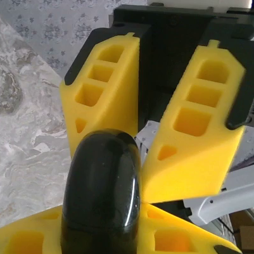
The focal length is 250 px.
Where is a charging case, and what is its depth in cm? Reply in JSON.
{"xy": [100, 207], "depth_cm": 5.7}
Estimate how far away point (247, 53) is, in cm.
9.1
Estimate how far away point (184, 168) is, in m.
0.08
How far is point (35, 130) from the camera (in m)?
0.47
